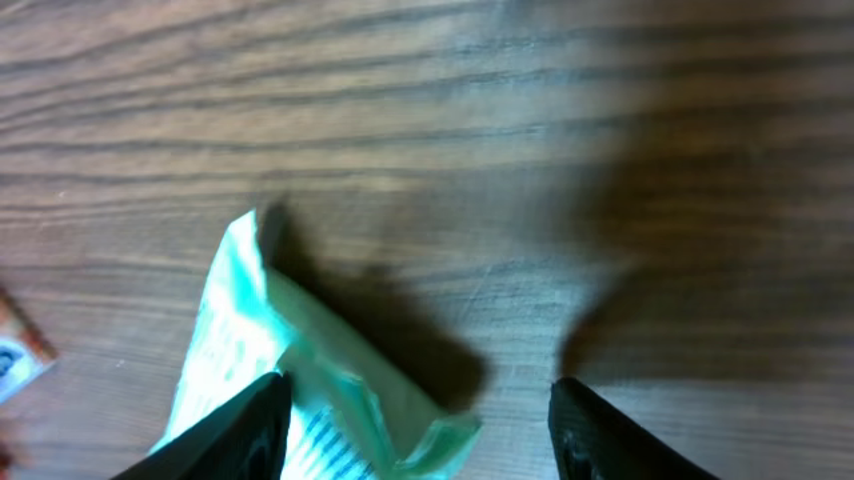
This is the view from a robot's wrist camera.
- Suppose a caption reads 'the small red packet at pixel (x=28, y=355) appears on the right side of the green packet at pixel (x=371, y=431)'. Is the caption in error?
- Yes
- To put the small red packet at pixel (x=28, y=355) dead centre, is aiming the camera a bit more to the right the correct fix?
- No
